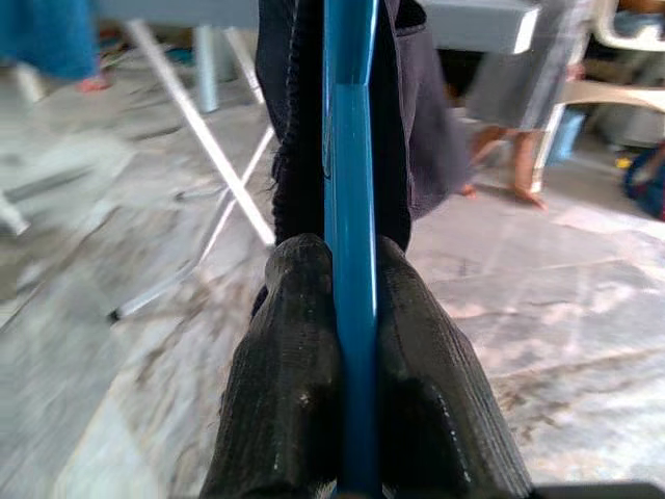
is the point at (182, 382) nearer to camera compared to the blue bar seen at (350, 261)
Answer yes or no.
no
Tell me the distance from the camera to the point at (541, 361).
100.7 centimetres
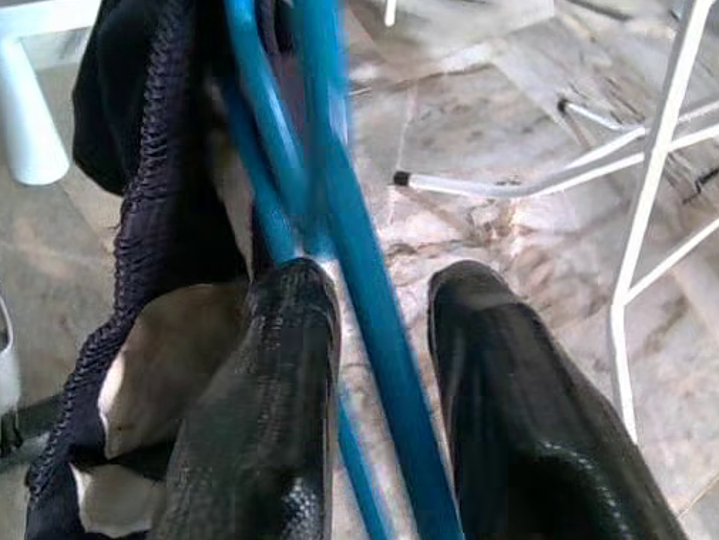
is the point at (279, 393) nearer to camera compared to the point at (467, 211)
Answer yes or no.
yes
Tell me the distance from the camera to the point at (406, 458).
8.0 centimetres
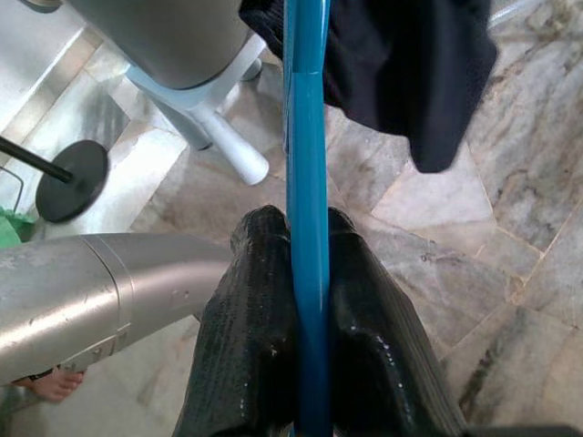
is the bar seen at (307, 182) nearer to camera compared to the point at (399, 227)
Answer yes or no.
yes
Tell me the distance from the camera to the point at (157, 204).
108.4 centimetres
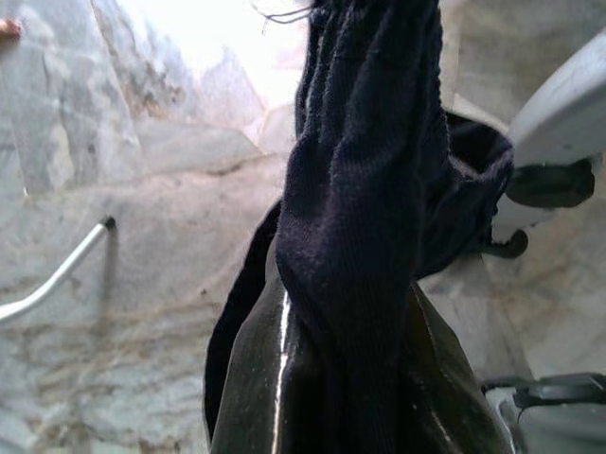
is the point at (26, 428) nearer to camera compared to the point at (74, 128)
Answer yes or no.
yes
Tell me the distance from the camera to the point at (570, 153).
36.6 centimetres
